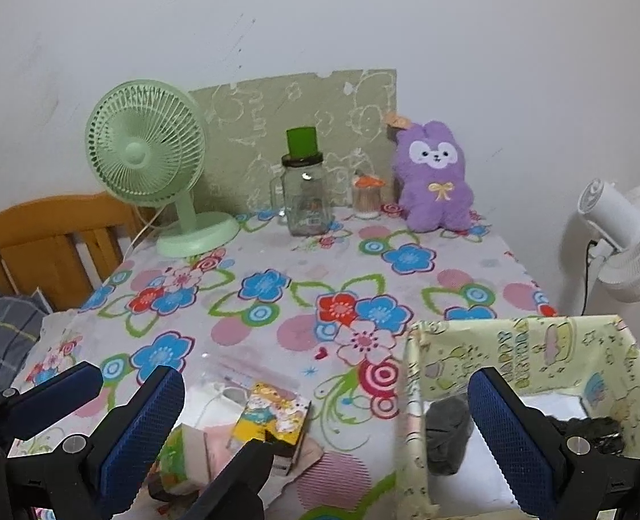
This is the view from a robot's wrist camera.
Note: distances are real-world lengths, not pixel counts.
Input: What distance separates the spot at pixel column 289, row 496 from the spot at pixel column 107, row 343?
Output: 32.3 centimetres
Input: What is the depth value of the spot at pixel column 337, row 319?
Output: 41.2 centimetres
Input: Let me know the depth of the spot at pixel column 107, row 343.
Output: 40.1 centimetres
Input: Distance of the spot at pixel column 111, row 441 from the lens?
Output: 6.6 centimetres
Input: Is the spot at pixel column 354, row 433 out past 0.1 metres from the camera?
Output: yep
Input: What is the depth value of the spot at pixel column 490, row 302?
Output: 40.4 centimetres
